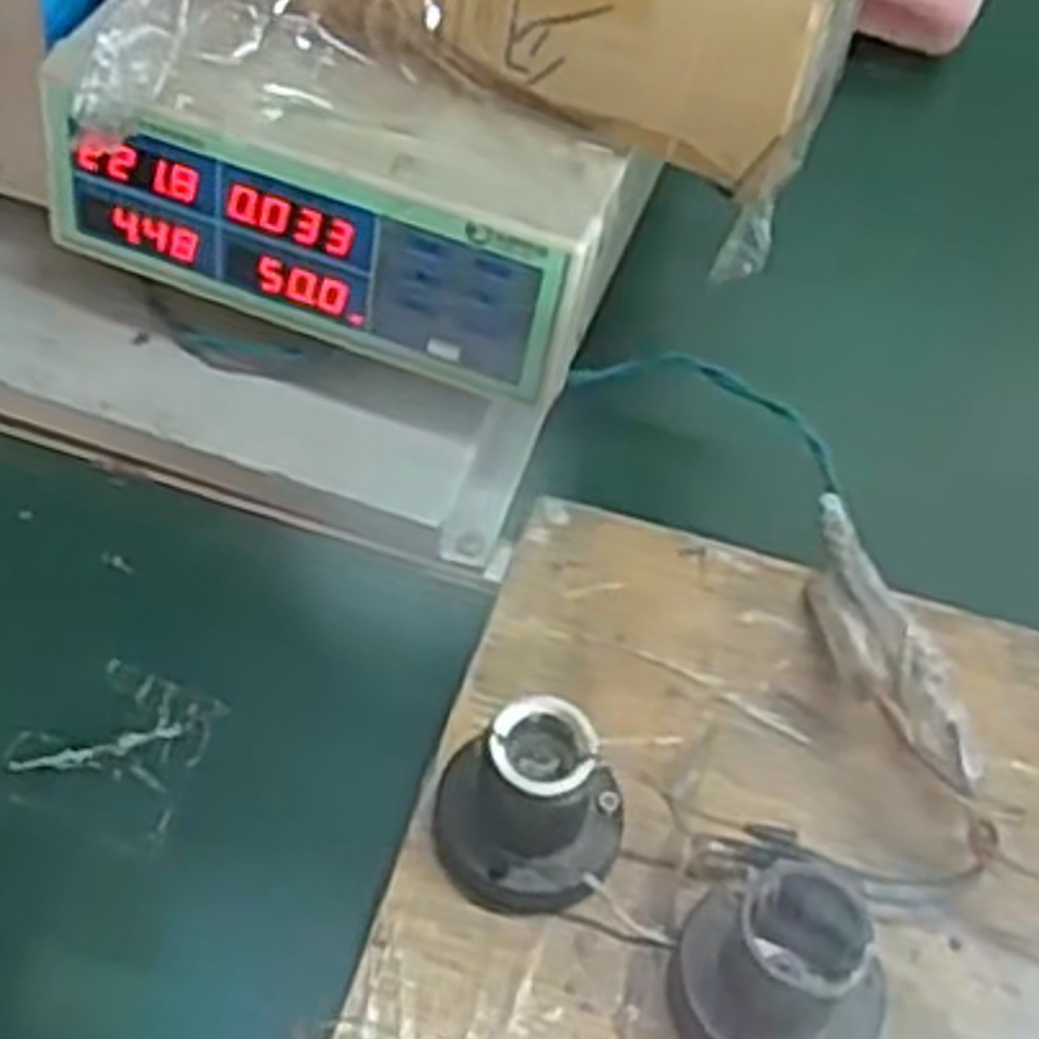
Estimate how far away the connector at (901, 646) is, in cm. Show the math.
Opposite edges: (819, 526), (980, 776)
Actual size ≈ 10.1 cm
Apparent size = √((980 − 819)² + (776 − 526)²) = 297 px
Focal length ≈ 1510 px
Depth = focal length × actual size / apparent size = 1510 × 10.1 / 297 = 51.4 cm
